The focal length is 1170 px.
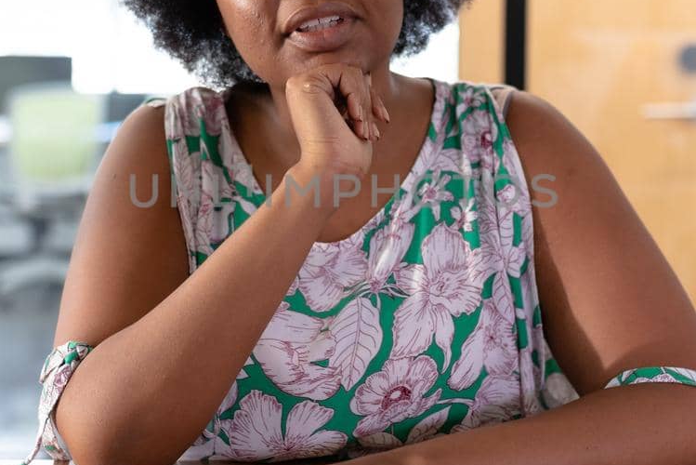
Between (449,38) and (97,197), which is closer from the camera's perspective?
(97,197)

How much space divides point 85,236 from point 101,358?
0.59 feet

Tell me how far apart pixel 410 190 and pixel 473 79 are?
134 cm

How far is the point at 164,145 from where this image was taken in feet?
4.28

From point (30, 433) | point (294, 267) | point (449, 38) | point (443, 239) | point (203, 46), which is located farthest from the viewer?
point (30, 433)

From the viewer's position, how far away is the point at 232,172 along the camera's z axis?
1.33 metres

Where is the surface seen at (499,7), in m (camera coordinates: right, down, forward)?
(0.34, -0.50, 2.60)

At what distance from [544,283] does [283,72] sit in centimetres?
36

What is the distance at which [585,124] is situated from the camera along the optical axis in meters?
2.62

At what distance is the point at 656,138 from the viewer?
263 cm

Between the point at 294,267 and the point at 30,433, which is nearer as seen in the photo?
the point at 294,267

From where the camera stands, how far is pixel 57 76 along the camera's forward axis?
3.71 metres

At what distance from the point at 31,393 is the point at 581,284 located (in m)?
2.69

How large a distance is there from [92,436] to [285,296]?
0.89ft

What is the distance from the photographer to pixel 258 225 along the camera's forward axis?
1091 millimetres

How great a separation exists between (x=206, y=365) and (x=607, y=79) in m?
1.76

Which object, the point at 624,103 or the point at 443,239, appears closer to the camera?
the point at 443,239

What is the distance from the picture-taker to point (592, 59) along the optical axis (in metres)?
2.60

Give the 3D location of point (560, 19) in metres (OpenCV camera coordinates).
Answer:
(0.47, -0.48, 2.59)

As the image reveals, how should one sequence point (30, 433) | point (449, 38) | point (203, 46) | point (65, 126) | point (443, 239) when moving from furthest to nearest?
point (65, 126) → point (30, 433) → point (449, 38) → point (203, 46) → point (443, 239)

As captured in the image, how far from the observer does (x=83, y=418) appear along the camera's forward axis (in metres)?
1.03

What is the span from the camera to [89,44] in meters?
3.18

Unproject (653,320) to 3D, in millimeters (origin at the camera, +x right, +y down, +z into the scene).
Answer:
(301, 86, 1160)
